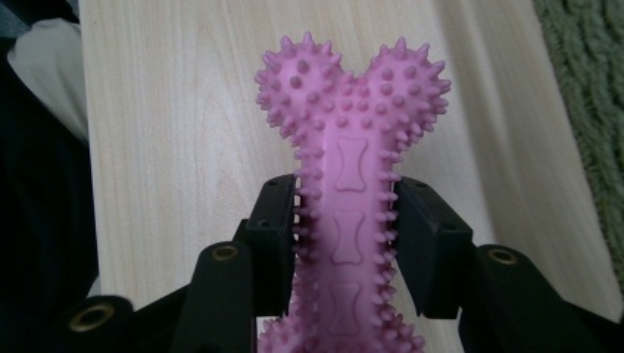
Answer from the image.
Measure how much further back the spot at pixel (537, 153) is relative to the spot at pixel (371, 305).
6.7 cm
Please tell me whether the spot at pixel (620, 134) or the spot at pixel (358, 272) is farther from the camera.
the spot at pixel (620, 134)
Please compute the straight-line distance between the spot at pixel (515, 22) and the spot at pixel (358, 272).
15.2 cm
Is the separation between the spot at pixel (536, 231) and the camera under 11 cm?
no
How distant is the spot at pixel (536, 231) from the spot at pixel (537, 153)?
3.5 cm
